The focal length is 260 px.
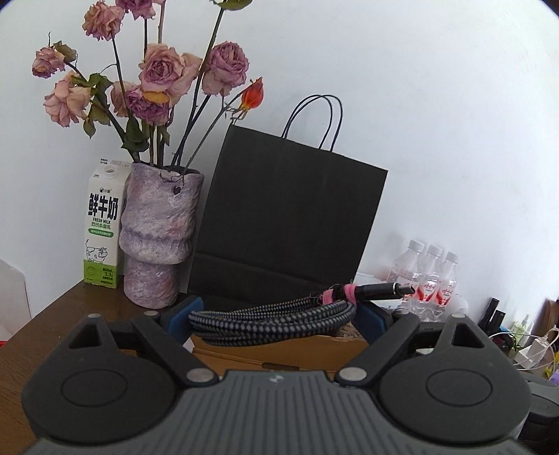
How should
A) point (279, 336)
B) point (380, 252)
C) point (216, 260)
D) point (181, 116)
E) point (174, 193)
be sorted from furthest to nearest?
point (380, 252), point (181, 116), point (216, 260), point (174, 193), point (279, 336)

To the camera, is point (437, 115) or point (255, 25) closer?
point (255, 25)

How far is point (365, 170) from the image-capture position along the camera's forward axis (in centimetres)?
36.3

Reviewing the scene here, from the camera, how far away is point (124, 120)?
366 mm

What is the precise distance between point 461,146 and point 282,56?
1.442ft

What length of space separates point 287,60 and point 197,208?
32.8 cm

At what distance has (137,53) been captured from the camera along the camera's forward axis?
0.39m

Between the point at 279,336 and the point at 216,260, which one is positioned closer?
the point at 279,336

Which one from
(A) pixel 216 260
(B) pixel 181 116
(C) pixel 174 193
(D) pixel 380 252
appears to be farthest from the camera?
(D) pixel 380 252

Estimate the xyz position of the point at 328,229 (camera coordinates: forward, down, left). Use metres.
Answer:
(0.384, -0.007, -0.076)

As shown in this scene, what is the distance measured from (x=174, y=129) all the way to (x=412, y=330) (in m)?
0.48

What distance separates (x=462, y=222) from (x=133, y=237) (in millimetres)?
683

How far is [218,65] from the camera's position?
254mm

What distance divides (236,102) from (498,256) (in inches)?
30.51

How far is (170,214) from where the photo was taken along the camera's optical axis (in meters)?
0.36

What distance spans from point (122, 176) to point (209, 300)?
254mm

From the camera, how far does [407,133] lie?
0.46 meters

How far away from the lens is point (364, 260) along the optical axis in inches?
20.47

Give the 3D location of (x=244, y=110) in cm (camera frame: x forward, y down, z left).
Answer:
(24.5, -12.6, 3.4)

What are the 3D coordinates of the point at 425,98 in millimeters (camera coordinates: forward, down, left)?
(443, -293, -321)

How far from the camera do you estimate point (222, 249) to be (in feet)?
1.26

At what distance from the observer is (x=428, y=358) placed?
0.06 m
